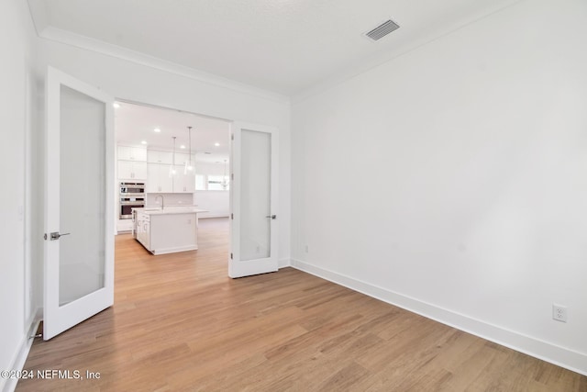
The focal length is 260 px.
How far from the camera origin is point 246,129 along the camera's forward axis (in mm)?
4262

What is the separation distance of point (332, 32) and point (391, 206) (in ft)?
6.91

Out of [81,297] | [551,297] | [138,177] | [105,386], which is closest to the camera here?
[105,386]

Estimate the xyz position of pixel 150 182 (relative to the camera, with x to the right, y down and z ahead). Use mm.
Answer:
(-4959, -478, 9031)

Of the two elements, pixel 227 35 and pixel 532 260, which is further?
pixel 227 35

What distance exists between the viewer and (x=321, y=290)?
3.63m

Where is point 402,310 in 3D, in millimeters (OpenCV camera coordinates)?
(1264, 1334, 3021)

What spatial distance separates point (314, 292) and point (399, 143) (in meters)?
2.23

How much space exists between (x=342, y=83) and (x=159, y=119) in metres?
4.24

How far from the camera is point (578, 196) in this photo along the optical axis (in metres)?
2.01

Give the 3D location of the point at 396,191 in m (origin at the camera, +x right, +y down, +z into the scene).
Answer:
(1.26, -0.06, 3.18)

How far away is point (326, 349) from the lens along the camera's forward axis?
88.8 inches

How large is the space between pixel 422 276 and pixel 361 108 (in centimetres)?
228

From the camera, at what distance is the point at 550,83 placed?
2129mm

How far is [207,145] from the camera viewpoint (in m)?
8.95

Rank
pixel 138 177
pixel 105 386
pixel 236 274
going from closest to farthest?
pixel 105 386
pixel 236 274
pixel 138 177

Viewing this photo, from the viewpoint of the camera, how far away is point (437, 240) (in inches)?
111

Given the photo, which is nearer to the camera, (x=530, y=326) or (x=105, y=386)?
(x=105, y=386)

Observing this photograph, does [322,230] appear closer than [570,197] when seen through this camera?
No

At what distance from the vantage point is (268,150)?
456 cm

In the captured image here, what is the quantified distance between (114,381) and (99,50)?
3386 millimetres

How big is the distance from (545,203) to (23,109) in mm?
4449

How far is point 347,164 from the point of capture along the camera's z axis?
3.82m
